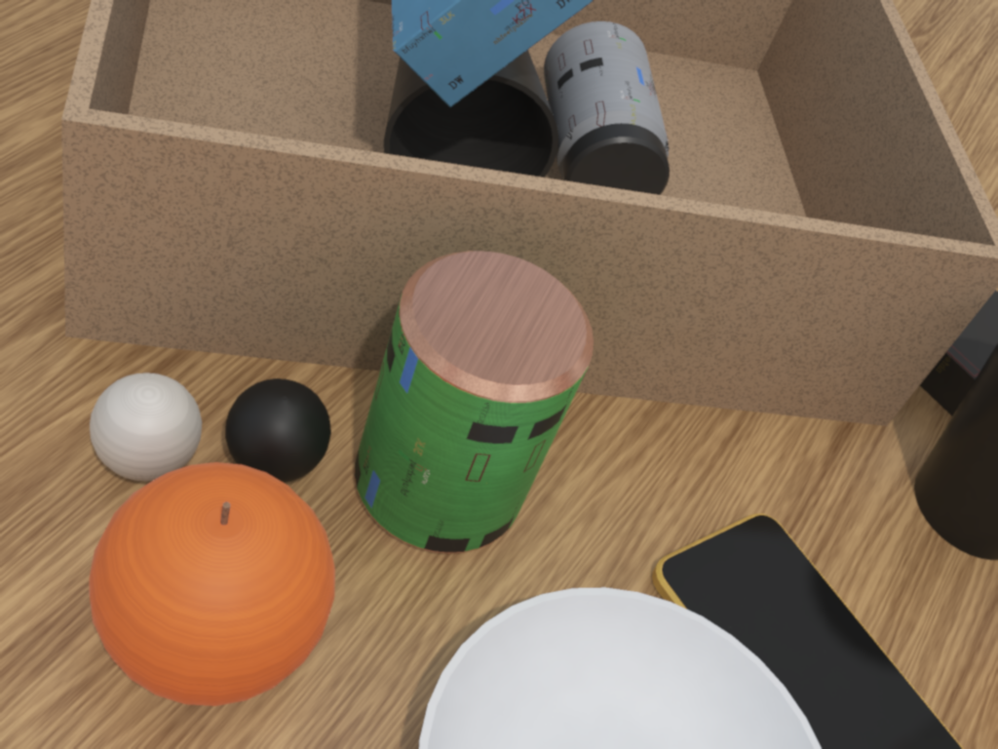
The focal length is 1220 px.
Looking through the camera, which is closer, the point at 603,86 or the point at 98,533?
the point at 98,533

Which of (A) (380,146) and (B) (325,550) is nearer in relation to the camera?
(B) (325,550)

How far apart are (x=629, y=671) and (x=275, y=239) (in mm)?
223

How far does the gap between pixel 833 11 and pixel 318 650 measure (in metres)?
0.479

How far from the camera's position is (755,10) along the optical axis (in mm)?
770

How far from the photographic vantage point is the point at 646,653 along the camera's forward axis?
0.481m

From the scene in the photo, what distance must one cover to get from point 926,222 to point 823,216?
0.106 meters

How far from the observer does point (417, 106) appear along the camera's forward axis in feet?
2.168

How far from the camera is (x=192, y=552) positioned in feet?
1.292

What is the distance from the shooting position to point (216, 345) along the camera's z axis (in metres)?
0.542

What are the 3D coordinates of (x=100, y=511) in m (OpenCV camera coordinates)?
(-0.157, 0.054, 0.481)

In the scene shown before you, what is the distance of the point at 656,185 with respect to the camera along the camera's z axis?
25.54 inches

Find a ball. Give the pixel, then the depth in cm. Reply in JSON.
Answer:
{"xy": [279, 429], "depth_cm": 47.9}

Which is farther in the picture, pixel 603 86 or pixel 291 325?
pixel 603 86

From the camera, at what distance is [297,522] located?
1.367 ft

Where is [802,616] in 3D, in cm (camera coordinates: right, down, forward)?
(13.0, 10.4, 52.3)

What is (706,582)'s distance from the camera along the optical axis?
0.522 metres

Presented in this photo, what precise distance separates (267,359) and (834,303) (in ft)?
0.842
